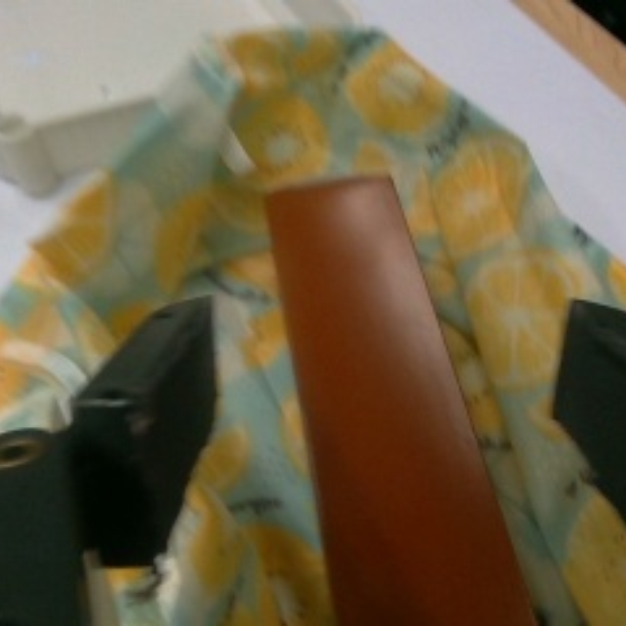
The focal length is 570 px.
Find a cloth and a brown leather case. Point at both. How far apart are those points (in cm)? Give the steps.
Cloth: at (290, 108), depth ≈ 25.0 cm
Brown leather case: at (418, 549), depth ≈ 14.5 cm
Difference in the image plane ≈ 15.6 cm
Depth difference = 25.0 − 14.5 = 10.5 cm
Straight-line distance = √(difference in the image plane² + depth difference²) = √(15.6² + 10.5²) = 18.8 cm
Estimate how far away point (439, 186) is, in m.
0.236
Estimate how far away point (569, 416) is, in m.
0.093
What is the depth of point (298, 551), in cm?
19.5
